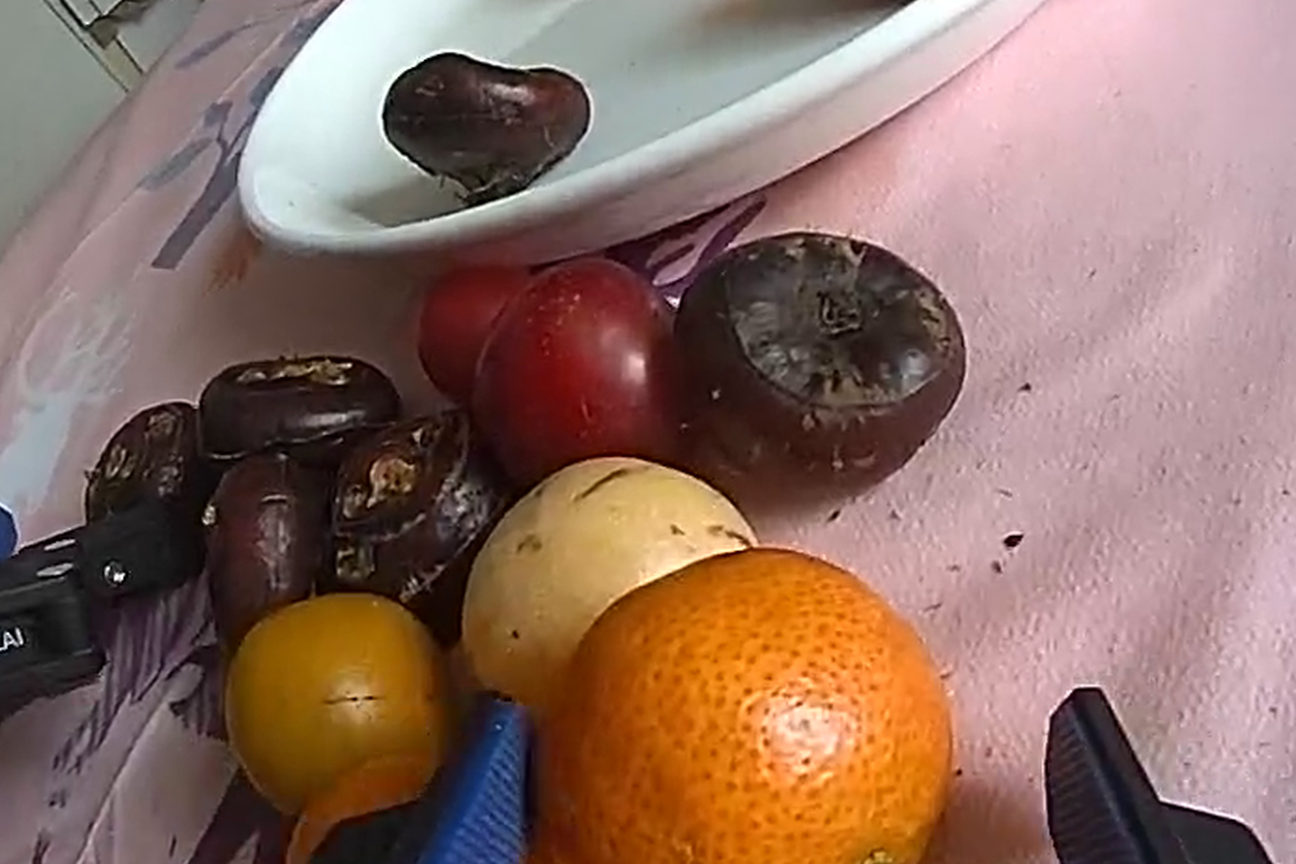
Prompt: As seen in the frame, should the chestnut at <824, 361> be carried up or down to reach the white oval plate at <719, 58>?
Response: up

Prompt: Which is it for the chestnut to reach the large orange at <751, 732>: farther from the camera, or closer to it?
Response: closer

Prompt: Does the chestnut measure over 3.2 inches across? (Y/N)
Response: N

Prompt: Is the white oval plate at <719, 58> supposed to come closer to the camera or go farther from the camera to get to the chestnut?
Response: closer

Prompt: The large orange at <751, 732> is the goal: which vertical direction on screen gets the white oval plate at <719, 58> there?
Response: down

